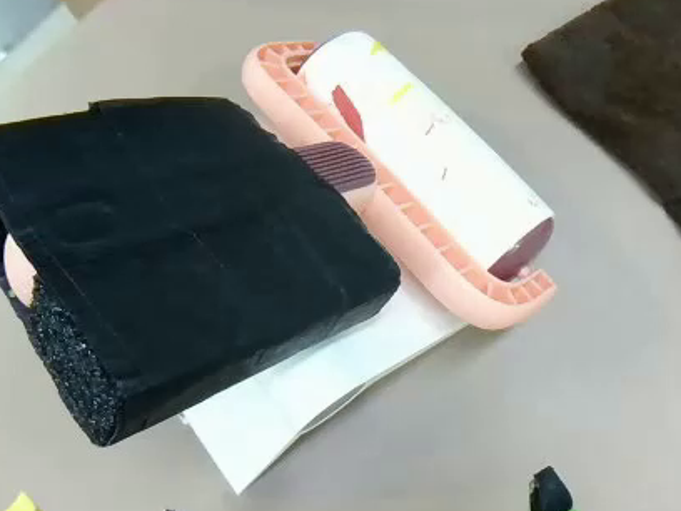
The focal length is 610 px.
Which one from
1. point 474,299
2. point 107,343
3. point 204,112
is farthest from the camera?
point 474,299

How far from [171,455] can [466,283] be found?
145mm

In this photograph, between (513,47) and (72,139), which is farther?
(513,47)

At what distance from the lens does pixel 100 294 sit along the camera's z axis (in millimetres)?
103

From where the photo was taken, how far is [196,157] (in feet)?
0.46

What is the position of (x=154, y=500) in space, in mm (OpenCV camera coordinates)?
(-79, 103, 234)

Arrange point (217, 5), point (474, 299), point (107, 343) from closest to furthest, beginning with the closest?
1. point (107, 343)
2. point (474, 299)
3. point (217, 5)

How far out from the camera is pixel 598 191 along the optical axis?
0.804 ft

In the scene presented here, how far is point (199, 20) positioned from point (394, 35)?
9.9 centimetres

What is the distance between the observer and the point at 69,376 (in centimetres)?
10.0

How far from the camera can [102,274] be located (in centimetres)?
10.6

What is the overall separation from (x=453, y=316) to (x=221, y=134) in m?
0.09

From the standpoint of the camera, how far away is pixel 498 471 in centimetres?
22.2

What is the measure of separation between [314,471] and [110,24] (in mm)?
249

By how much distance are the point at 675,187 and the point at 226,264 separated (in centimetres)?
20.3

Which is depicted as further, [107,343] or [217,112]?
[217,112]

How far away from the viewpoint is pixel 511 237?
0.607 feet

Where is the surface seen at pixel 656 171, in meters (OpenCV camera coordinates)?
(0.136, -0.038, 0.236)

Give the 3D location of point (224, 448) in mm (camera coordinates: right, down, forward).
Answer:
(-44, 74, 222)

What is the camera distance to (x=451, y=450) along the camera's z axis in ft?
0.74

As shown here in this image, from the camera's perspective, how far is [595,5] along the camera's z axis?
0.26m

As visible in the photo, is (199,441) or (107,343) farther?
(199,441)

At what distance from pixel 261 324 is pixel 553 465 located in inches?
6.32
